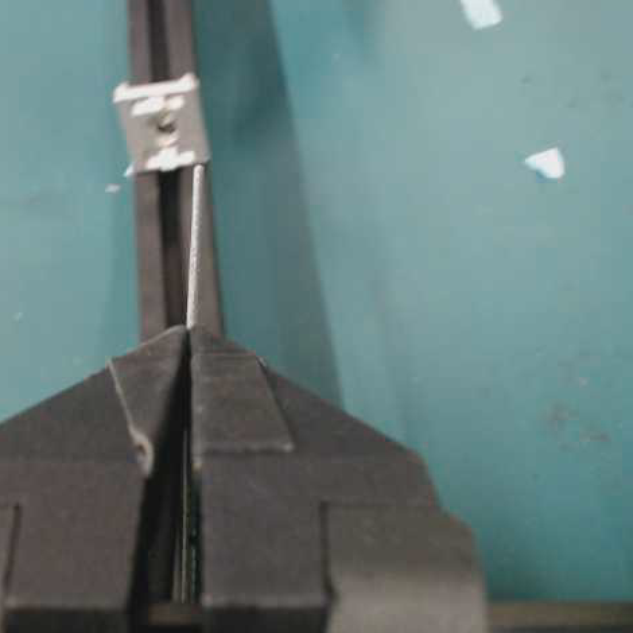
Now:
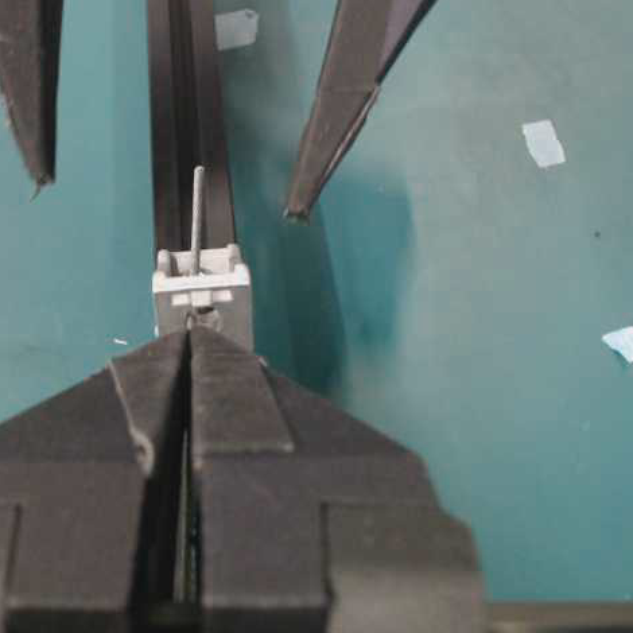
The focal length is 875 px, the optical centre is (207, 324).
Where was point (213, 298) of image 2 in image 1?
[170, 105]
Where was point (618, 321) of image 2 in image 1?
[542, 146]
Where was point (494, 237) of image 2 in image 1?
[435, 87]
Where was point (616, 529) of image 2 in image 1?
[529, 306]
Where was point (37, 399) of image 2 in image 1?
[44, 235]
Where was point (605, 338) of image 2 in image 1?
[528, 161]
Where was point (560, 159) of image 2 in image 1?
[496, 20]
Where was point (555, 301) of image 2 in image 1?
[486, 134]
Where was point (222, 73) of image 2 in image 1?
out of view
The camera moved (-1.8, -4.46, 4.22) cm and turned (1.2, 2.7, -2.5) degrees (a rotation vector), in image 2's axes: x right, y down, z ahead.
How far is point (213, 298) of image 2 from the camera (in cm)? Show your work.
In image 1: (170, 105)
Lens distortion: small
With the camera's turn undone = (170, 105) rotated by (-1.2, -2.7, 2.5) degrees = (138, 121)
Disparity in y = 121 − 298 = -177 px
Pixels from centre = 121 − 324 = -203 px
Depth = (focal length × move down − pixels from centre × move ahead) / disparity = (875 × (-4.46) − (-203) × 4.22) / (-177) = (-3902.5 − (-856.66)) / (-177) = -3045.84 / (-177) = 17.2 cm
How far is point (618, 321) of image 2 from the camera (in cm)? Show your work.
In image 1: (542, 146)
Lens distortion: small
With the camera's turn undone = (542, 146) rotated by (-1.2, -2.7, 2.5) degrees = (501, 181)
Disparity in y = 181 − 321 = -140 px
Pixels from centre = 181 − 324 = -143 px
Depth = (focal length × move down − pixels from centre × move ahead) / disparity = (875 × (-4.46) − (-143) × 4.22) / (-140) = (-3902.5 − (-603.46)) / (-140) = -3299.04 / (-140) = 23.6 cm
